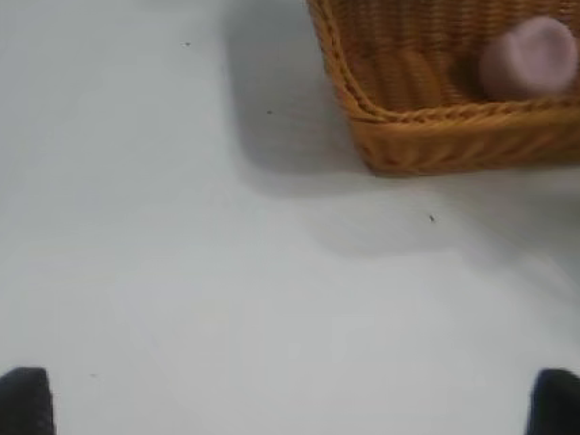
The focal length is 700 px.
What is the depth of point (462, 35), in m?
0.51
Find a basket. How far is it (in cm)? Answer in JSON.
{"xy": [424, 121], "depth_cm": 36.9}
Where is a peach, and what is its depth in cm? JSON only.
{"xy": [529, 57], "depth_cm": 44.1}
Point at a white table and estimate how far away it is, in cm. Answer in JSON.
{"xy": [152, 264], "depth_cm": 39.7}
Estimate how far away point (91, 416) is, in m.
0.34
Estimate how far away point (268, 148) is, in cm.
45.4
